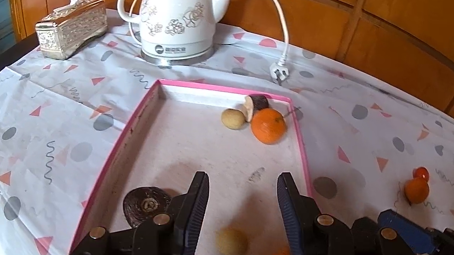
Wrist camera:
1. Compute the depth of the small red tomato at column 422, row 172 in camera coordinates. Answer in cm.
around 24.9 centimetres
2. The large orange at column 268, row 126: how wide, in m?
around 0.040 metres
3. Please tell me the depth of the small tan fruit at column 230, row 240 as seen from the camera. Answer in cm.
around 15.0 centimetres
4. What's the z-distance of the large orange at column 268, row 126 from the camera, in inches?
around 9.4 inches
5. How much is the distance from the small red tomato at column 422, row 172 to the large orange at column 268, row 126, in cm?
around 26.6 centimetres
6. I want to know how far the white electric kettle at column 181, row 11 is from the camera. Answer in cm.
around 31.4 centimetres
